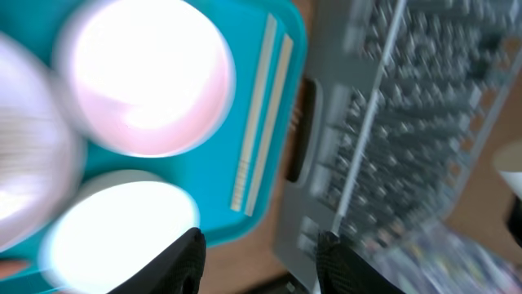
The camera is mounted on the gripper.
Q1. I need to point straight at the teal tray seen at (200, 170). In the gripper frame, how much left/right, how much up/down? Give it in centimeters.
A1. Move the gripper 7.0 cm to the left and 8.4 cm down.

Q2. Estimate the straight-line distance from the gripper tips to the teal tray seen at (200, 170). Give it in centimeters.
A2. I estimate 21.9 cm.

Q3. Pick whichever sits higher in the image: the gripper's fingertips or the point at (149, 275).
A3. In the image, the gripper's fingertips appear higher than the point at (149, 275).

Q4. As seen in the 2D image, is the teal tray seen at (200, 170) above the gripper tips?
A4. Yes.

